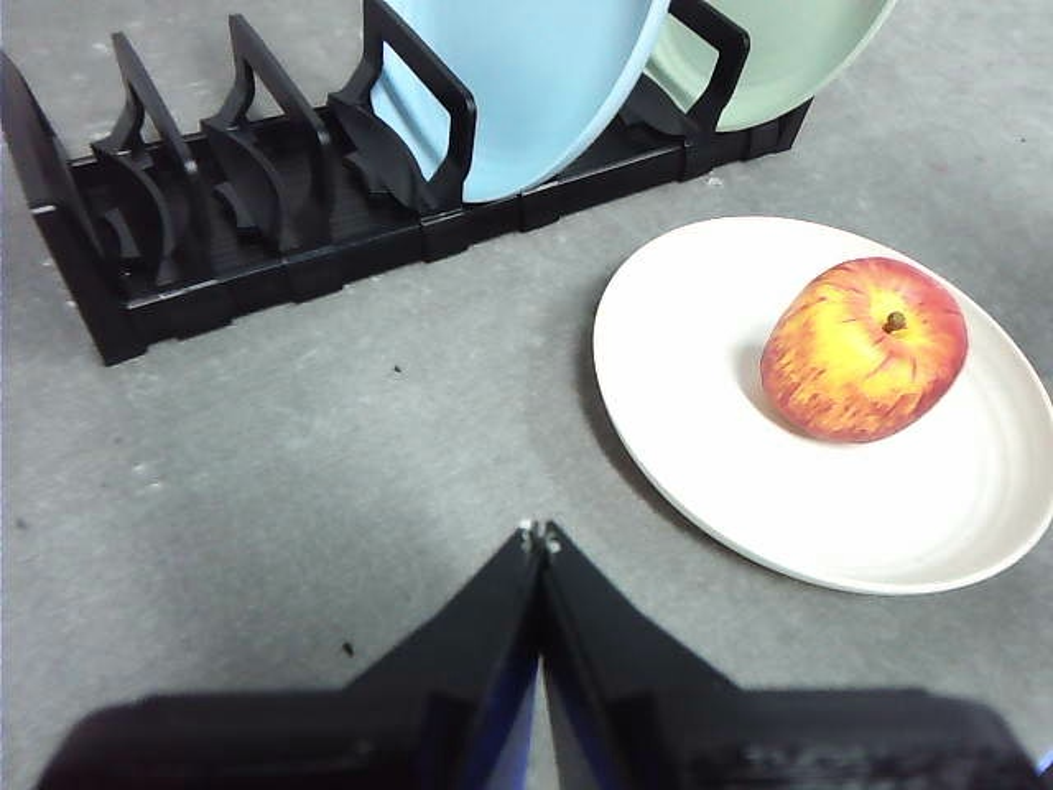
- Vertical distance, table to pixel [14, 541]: 0 cm.
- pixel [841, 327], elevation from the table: 6 cm.
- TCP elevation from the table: 14 cm.
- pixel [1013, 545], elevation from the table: 2 cm.
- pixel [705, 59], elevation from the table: 4 cm.
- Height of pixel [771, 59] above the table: 6 cm.
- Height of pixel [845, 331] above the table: 6 cm.
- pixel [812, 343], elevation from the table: 6 cm.
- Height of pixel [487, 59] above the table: 6 cm.
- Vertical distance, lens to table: 26 cm.
